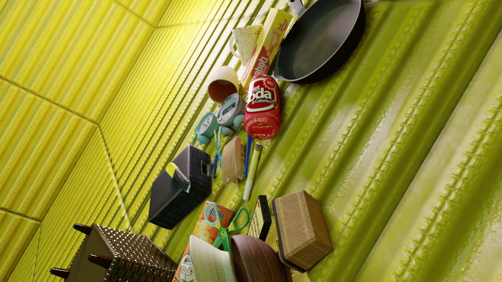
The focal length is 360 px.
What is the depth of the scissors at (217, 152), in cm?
89.3
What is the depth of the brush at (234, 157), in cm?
81.5
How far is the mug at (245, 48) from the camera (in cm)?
96.6
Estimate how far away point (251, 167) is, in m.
0.757
